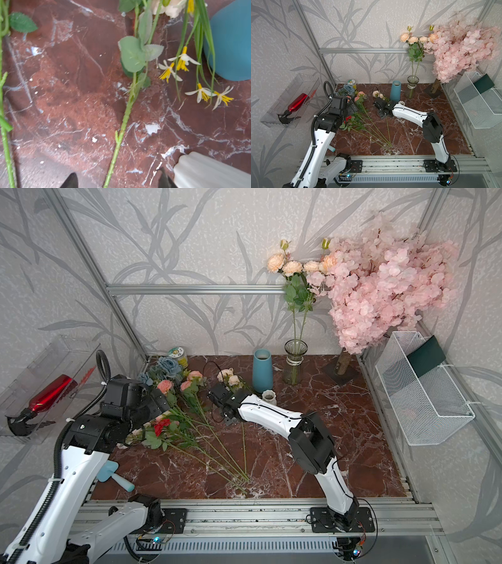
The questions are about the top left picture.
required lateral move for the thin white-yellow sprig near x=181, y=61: Right.
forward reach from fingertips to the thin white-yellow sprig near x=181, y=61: 0.11 meters.
